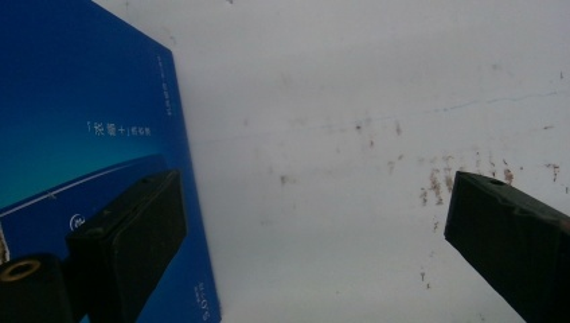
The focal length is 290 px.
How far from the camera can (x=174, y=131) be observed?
236 mm

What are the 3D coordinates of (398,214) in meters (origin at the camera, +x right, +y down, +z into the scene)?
(0.095, 0.044, 0.244)

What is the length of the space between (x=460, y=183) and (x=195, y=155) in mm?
219

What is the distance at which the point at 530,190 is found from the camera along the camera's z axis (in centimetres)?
23.0

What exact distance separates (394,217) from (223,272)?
160mm

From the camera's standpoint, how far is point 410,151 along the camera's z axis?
9.37 inches

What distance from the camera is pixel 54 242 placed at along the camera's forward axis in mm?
117

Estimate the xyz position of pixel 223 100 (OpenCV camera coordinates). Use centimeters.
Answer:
(-5.3, -5.3, 25.2)

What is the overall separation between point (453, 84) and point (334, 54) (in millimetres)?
97

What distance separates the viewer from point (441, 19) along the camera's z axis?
22.6cm

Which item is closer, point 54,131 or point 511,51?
point 54,131

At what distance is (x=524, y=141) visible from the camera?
227mm

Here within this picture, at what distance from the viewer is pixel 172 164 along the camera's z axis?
0.225 meters

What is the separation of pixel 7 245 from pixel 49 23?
0.097m

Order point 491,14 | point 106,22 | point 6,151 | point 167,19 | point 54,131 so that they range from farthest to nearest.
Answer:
point 167,19
point 491,14
point 106,22
point 54,131
point 6,151

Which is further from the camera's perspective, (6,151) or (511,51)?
(511,51)

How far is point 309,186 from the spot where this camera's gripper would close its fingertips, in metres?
0.138

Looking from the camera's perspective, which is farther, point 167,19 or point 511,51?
point 167,19

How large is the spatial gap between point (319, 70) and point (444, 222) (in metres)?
0.163

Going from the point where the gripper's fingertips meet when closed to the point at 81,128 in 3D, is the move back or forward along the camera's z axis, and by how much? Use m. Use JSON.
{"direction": "forward", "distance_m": 0.026}

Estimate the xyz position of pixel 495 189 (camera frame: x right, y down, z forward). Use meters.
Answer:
(0.054, 0.007, 0.075)

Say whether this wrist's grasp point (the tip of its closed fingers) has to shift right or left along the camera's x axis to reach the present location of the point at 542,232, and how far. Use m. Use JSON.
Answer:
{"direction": "right", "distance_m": 0.043}

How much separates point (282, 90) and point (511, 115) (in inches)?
7.15

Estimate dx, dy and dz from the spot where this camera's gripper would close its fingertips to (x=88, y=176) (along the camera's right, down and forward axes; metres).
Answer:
(-0.104, 0.000, 0.026)

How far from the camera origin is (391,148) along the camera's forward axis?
0.786 feet

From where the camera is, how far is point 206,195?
0.262 metres

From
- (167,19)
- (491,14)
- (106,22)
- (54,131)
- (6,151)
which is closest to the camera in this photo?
(6,151)
